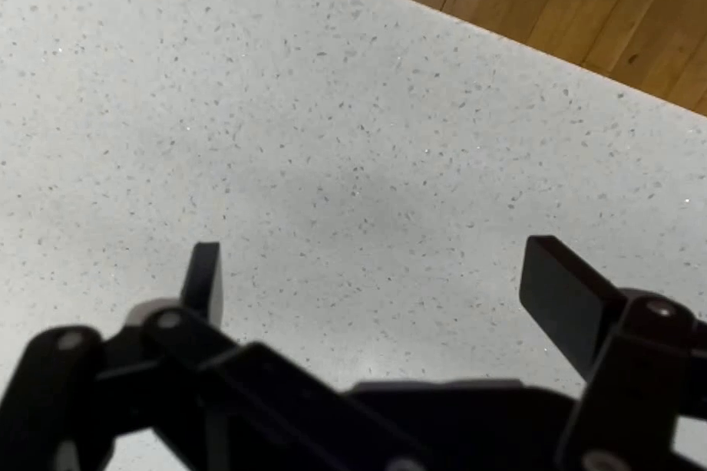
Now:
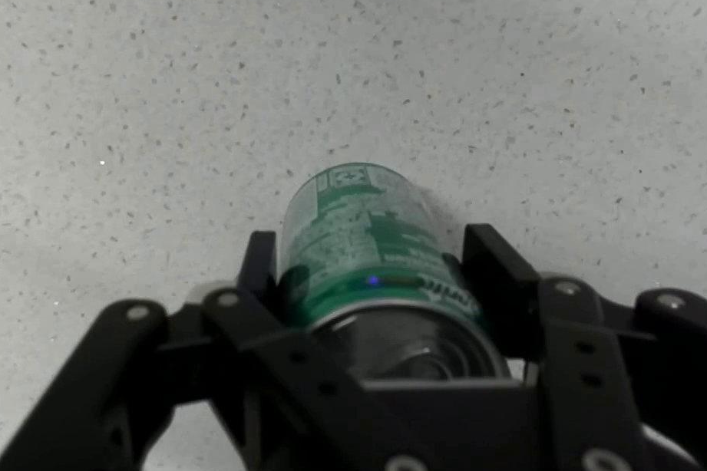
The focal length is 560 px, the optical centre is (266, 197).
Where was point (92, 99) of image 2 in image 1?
hidden
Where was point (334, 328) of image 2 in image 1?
out of view
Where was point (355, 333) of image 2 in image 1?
out of view
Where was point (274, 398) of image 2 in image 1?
on the gripper
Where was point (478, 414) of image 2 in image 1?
on the gripper
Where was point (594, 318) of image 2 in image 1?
on the gripper
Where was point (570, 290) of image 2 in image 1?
on the gripper
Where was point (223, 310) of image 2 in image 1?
on the gripper
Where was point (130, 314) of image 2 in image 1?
on the gripper
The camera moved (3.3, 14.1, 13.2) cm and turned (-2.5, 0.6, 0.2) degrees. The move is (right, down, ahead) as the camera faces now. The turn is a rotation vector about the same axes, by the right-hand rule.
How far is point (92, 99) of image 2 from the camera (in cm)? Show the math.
Match in image 1: hidden, so can't triangulate
Estimated depth ≈ 23.9 cm
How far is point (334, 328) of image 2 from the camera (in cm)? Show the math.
Match in image 1: out of view, so can't triangulate
Estimated depth ≈ 12.5 cm
